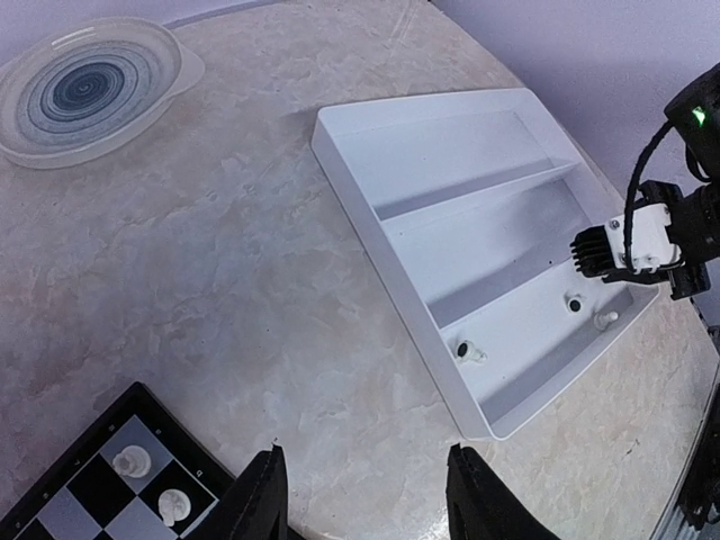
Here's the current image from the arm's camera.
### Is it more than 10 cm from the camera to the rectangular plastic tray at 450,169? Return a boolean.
True

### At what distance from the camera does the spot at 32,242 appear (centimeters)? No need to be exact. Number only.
21

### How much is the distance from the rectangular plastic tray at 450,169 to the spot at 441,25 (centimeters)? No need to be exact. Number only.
27

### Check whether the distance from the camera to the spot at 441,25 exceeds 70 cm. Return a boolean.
False

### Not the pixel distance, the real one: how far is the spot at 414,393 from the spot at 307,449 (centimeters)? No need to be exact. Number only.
8

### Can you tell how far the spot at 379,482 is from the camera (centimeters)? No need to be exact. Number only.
22

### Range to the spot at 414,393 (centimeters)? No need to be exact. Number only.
25

